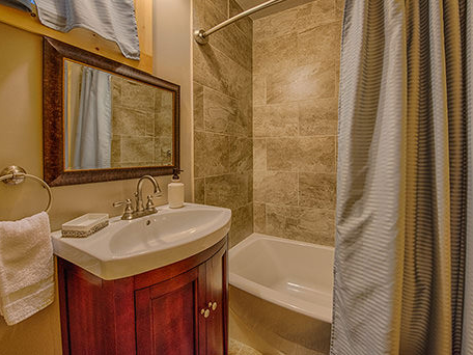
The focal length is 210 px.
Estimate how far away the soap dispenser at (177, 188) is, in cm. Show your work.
Edges: (175, 168), (176, 208)
Physical size ≈ 21.3 cm
Size in the image = √((176 − 175)² + (208 − 168)²) = 40 px
Depth = focal length × physical size / size in the image = 210 × 21.3 / 40 = 111.8 cm
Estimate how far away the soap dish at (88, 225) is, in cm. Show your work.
Edges: (61, 236), (109, 215)
Physical size ≈ 17.2 cm
Size in the image = √((109 − 61)² + (236 − 215)²) = 52 px
Depth = focal length × physical size / size in the image = 210 × 17.2 / 52 = 69.5 cm
